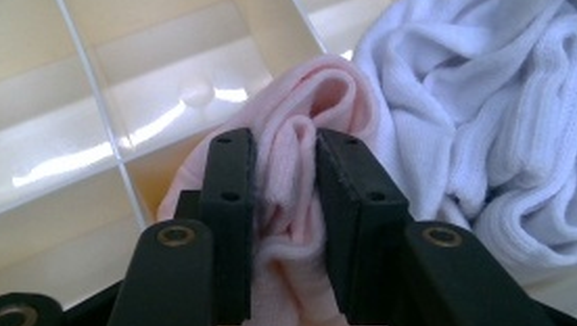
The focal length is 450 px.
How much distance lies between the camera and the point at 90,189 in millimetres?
109

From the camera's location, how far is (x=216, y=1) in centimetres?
16.7

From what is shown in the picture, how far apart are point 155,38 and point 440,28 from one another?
0.101 m

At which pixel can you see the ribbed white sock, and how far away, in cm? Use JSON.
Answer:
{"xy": [500, 107], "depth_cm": 9.9}

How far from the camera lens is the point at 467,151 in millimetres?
99

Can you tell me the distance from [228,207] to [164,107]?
0.307 feet

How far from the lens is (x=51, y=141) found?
147mm

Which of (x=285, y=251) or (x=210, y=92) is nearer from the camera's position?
(x=285, y=251)

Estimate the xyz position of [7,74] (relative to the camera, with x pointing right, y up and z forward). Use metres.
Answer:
(-0.097, 0.031, 0.148)

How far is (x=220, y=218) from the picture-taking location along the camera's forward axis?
0.240ft

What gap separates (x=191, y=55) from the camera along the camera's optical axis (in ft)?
0.533

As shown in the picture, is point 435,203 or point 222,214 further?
point 435,203

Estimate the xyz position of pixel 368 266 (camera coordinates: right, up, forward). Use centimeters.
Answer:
(1.3, -1.7, 7.7)

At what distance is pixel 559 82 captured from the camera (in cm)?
9.7

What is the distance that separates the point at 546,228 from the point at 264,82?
0.331 ft

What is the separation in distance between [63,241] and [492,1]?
133mm

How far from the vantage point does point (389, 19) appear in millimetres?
109

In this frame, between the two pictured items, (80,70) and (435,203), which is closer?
(435,203)
